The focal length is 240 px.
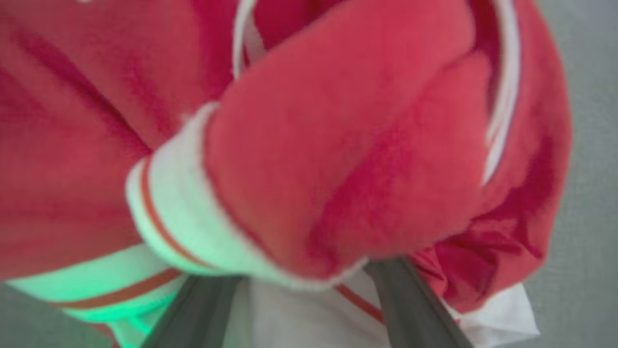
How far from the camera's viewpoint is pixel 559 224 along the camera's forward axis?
13.8cm

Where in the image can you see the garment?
(337, 145)
